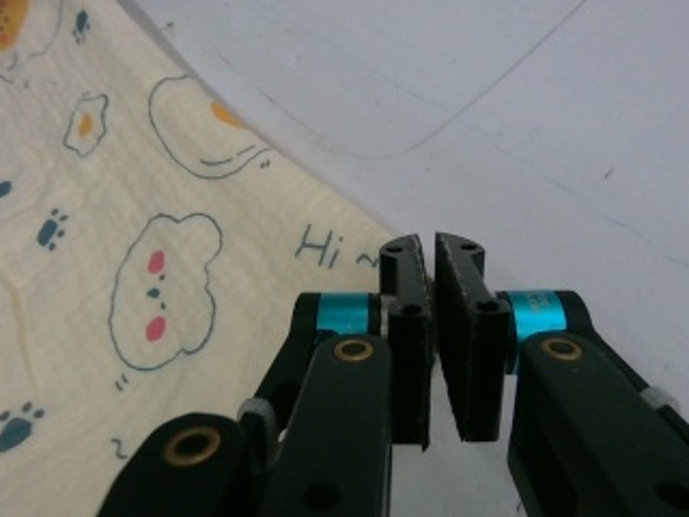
How far is the point at column 349, row 33 to the point at column 212, row 65?
1: 0.04 m
2: 0.07 m
3: 0.02 m
Answer: 2
What's the depth of the point at column 349, row 128 in this frame?
1: 0.12 m
2: 0.18 m
Answer: 2
What depth would a depth sensor at the camera report for the point at column 324, row 309?
1: 0.09 m
2: 0.04 m
3: 0.06 m
4: 0.13 m
Answer: 1
How far from the camera would you say the point at column 375, row 207 is?
1: 0.28 m
2: 0.16 m
Answer: 2
What's the z-distance of the point at column 349, row 33 from the camera?
1: 0.12 m
2: 0.20 m
3: 0.07 m
Answer: 2
Give an estimate of the distance between the point at column 349, row 128 and the point at column 324, row 309.
1: 0.03 m
2: 0.07 m
3: 0.11 m
4: 0.04 m
Answer: 3
